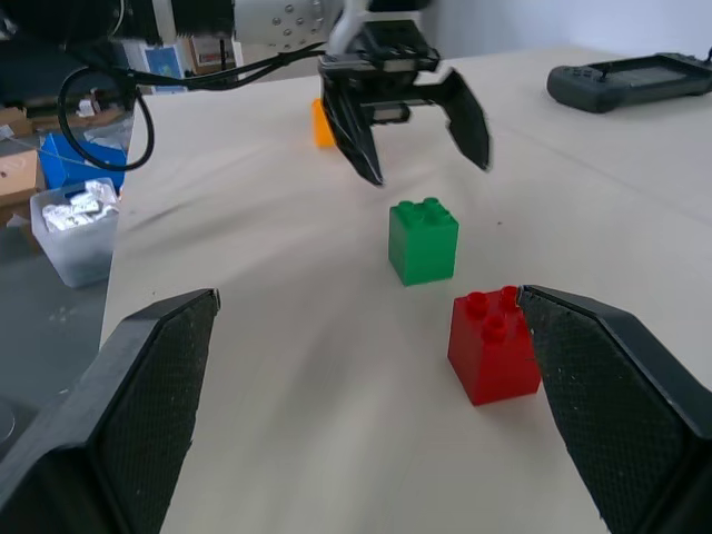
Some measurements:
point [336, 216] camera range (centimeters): 32.4
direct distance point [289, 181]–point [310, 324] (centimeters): 18.1
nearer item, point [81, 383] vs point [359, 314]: point [81, 383]
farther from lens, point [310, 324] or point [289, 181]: point [289, 181]
